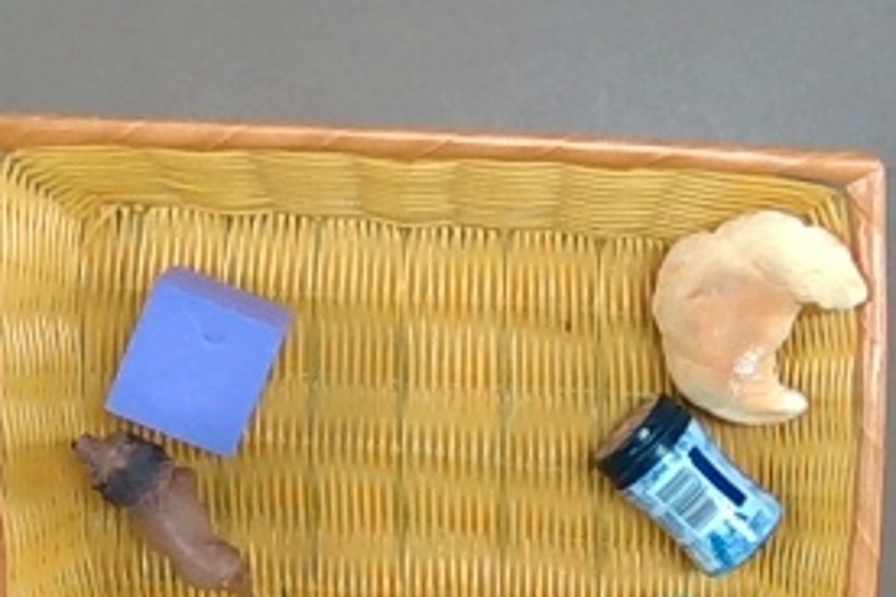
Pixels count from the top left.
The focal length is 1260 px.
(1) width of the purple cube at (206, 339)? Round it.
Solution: 6 cm.
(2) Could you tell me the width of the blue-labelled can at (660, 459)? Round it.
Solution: 4 cm.
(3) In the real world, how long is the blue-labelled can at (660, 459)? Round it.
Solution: 8 cm.
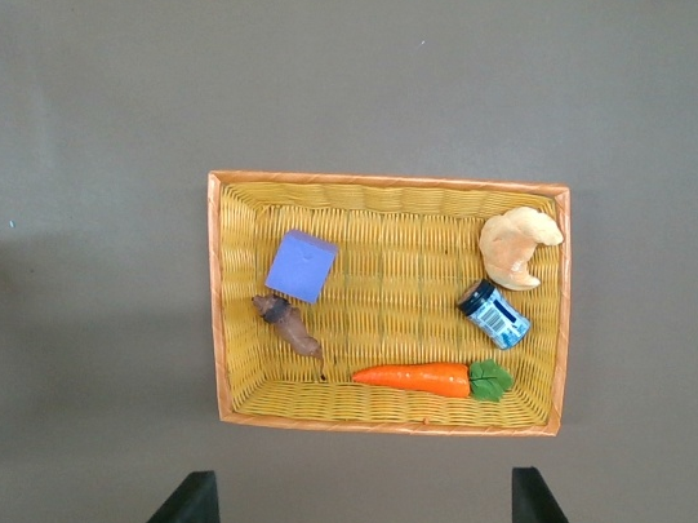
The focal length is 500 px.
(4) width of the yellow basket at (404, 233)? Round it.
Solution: 39 cm.
